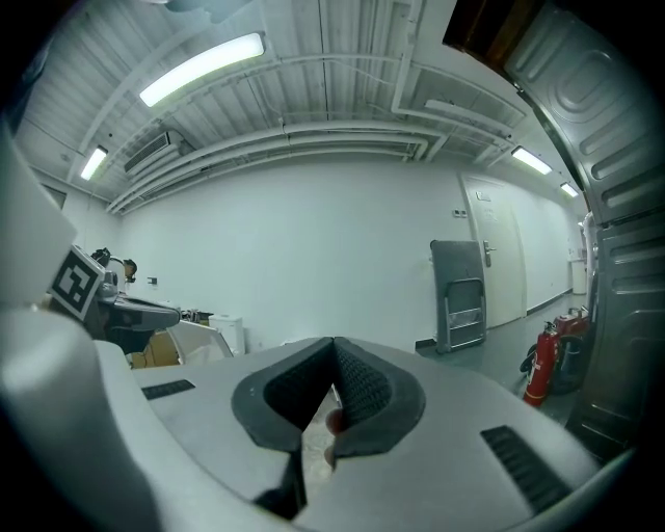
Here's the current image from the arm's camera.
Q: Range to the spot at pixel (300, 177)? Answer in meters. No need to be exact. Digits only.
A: 1.7
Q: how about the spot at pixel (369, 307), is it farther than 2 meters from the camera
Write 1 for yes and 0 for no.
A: 0
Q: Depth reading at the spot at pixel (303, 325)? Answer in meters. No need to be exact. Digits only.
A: 1.5
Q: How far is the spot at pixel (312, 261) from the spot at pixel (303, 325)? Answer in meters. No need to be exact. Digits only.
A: 0.7
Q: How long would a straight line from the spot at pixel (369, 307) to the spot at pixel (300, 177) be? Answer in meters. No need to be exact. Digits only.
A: 1.7
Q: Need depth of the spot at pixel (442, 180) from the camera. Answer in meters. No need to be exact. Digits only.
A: 1.7
